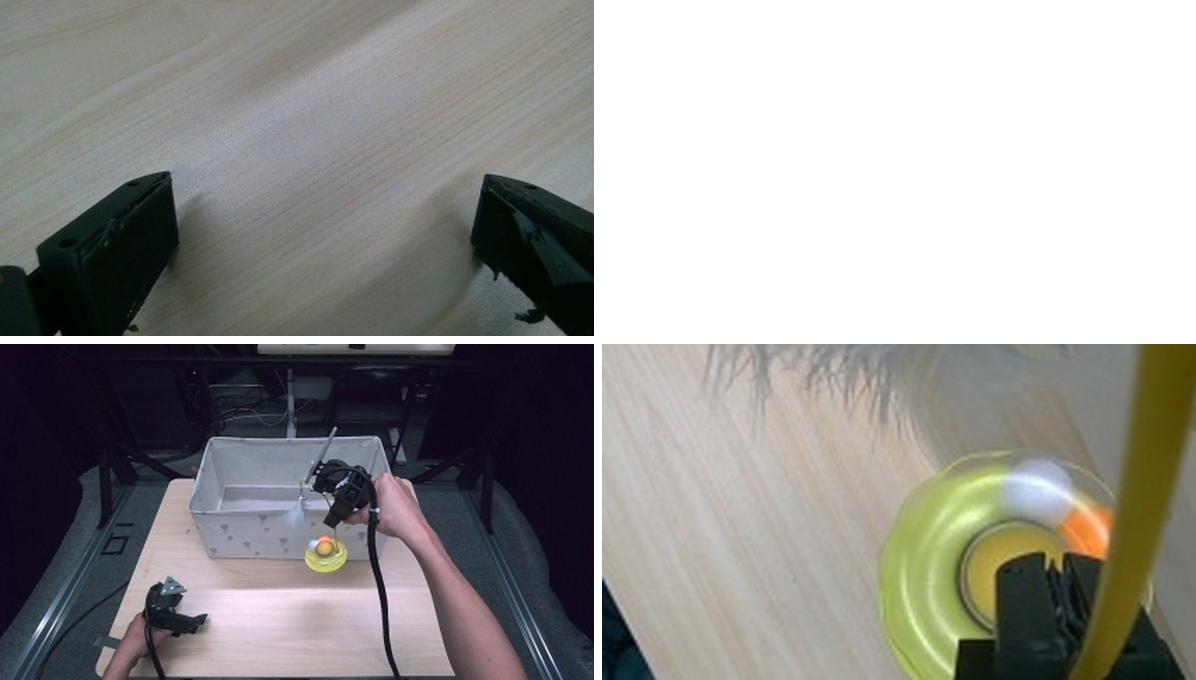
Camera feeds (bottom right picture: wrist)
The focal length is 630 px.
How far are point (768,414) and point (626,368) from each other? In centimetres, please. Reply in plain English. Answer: I get 8.3 cm.
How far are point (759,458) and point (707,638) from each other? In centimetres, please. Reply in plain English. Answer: I get 10.6 cm.
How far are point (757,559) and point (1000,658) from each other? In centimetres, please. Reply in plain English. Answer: I get 30.6 cm.
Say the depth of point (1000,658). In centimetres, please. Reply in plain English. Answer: 8.2 cm, roughly.
